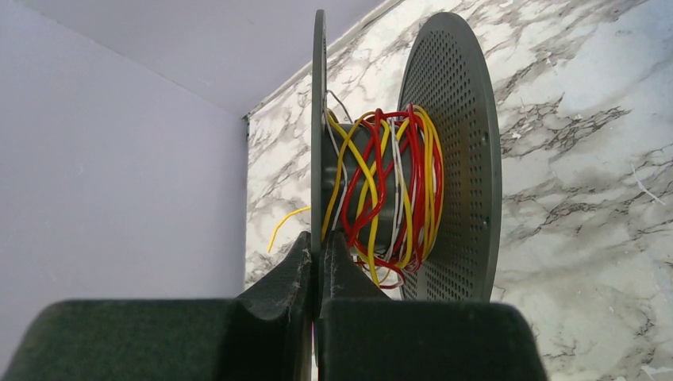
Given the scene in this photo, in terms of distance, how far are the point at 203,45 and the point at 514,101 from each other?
524 millimetres

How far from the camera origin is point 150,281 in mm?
509

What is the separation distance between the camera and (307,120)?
603 millimetres

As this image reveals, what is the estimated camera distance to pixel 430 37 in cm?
17.7

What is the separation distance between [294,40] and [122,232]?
1.409 feet

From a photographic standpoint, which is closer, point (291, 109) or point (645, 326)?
point (645, 326)

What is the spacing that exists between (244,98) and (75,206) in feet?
1.261

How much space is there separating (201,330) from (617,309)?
338 millimetres

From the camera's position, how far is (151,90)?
63.2cm

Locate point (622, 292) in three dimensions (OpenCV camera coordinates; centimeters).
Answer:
(22.2, 7.7, 26.7)

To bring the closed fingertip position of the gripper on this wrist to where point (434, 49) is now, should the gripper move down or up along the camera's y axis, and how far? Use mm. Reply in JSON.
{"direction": "up", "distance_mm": 92}

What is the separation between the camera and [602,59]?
0.326 meters

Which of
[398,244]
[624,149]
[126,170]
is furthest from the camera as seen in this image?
[126,170]

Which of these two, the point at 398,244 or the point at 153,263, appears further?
the point at 153,263

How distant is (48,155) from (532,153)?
608mm

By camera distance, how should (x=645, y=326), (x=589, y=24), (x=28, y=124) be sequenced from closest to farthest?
(x=645, y=326)
(x=589, y=24)
(x=28, y=124)

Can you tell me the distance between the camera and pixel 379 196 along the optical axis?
0.524ft

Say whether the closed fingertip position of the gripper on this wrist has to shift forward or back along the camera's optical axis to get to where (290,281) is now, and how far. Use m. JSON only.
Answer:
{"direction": "back", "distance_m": 0.060}

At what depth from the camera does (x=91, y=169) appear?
1.656 feet

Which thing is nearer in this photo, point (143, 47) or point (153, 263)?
point (153, 263)

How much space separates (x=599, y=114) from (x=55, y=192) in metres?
0.644

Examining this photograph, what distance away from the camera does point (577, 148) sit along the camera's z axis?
0.318 m

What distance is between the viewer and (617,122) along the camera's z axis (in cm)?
30.3

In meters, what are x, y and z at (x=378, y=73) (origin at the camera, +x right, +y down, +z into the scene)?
(0.059, -0.184, 0.522)

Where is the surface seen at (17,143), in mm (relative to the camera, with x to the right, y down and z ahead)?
(-423, -67, 447)

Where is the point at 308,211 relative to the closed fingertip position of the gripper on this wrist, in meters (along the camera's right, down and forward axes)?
(-0.041, 0.007, 0.380)

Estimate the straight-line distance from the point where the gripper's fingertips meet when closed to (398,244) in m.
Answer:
0.040
